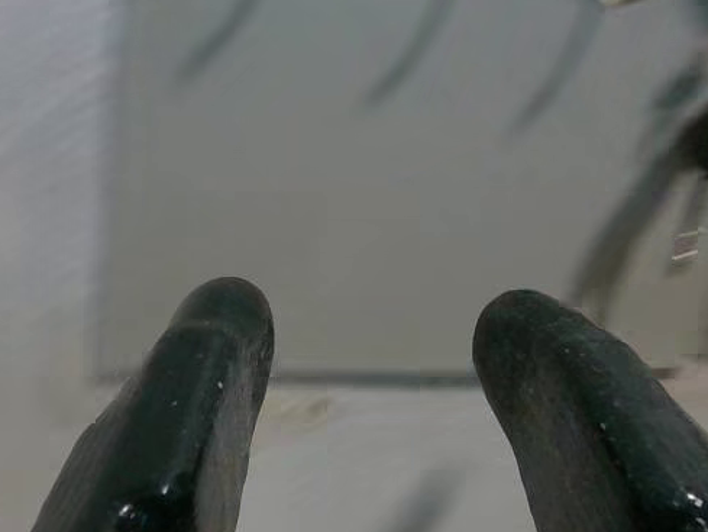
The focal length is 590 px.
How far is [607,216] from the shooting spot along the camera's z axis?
0.260 m

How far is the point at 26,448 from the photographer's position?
21.3cm

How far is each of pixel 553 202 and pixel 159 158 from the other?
0.158m

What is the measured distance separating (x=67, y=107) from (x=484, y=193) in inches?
6.03

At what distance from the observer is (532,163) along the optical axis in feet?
0.781

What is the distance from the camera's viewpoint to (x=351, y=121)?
20.7 centimetres

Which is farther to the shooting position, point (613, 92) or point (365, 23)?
point (613, 92)

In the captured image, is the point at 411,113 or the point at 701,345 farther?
the point at 701,345

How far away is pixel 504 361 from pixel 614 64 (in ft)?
0.615

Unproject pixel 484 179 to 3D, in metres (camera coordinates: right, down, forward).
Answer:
(0.051, -0.034, 0.233)

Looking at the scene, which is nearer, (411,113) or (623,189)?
(411,113)

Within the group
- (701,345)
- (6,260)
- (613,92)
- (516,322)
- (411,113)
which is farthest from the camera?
(701,345)

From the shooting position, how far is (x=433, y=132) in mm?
219

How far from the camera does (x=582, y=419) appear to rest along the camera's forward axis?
0.068 metres

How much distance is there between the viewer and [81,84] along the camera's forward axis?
0.580 ft

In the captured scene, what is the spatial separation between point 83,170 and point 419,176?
4.65 inches

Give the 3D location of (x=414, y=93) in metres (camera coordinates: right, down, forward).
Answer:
(0.022, -0.062, 0.212)

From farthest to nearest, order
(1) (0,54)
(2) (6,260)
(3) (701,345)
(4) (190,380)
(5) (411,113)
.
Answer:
1. (3) (701,345)
2. (5) (411,113)
3. (2) (6,260)
4. (1) (0,54)
5. (4) (190,380)

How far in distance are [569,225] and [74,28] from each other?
20.2cm

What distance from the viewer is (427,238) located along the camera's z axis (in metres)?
0.234

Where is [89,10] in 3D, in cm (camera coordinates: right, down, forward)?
(-7.9, -7.6, 17.0)

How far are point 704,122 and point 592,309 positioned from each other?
91 mm

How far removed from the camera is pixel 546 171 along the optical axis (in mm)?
242
